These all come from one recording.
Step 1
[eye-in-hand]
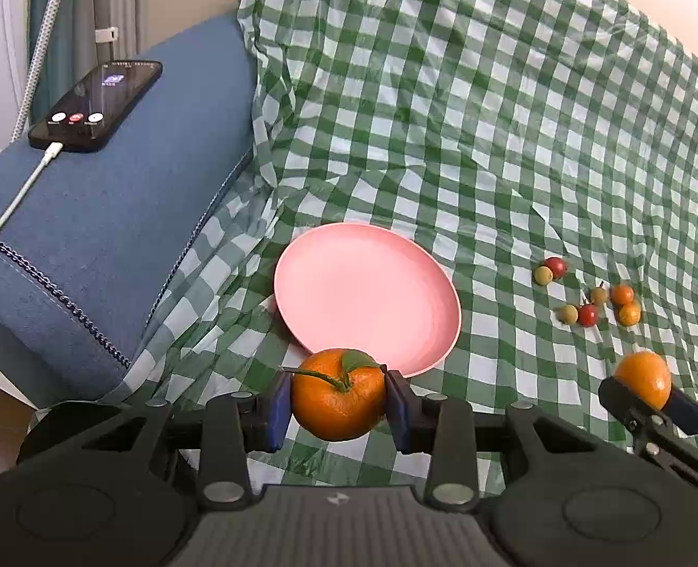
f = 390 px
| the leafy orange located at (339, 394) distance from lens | 0.12 m |
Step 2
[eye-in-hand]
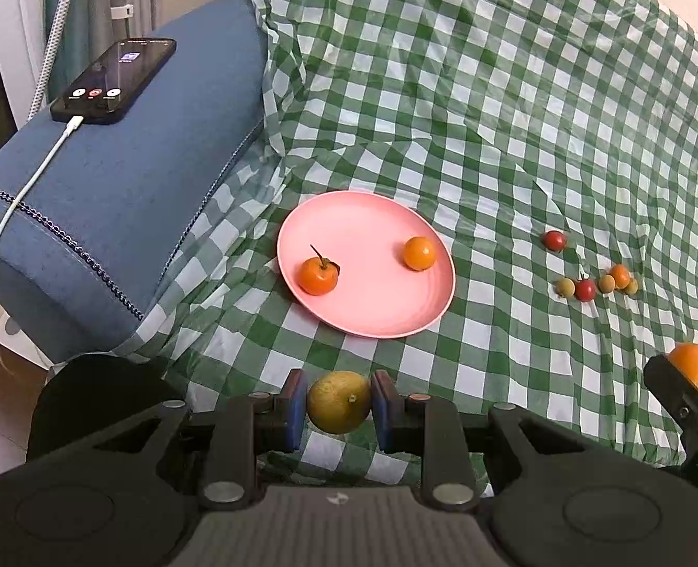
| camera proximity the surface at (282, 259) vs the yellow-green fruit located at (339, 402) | the yellow-green fruit located at (339, 402) |
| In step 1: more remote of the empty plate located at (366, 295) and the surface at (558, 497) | the empty plate located at (366, 295) |
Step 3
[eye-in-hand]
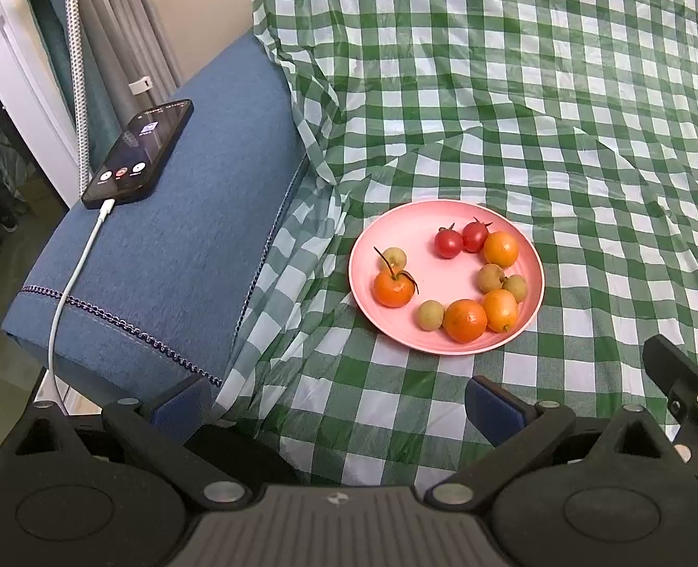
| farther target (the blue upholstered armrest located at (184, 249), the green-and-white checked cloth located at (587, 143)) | the green-and-white checked cloth |
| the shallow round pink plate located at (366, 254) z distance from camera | 0.41 m |
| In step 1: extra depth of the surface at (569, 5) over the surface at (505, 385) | 0.11 m |
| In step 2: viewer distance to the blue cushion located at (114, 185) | 0.25 m |
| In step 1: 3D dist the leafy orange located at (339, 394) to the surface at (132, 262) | 0.21 m |
